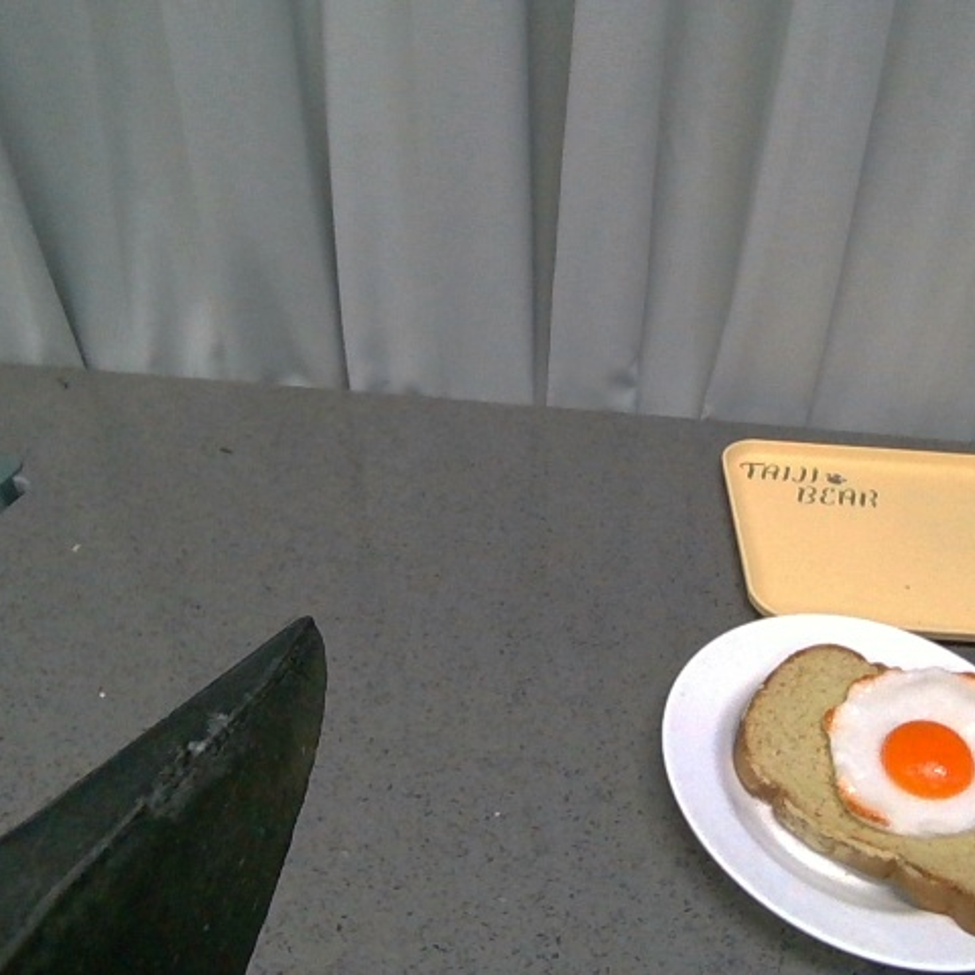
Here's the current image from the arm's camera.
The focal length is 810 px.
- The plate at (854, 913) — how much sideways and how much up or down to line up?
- I'd say 10.4 centimeters to the right and 25.3 centimeters down.
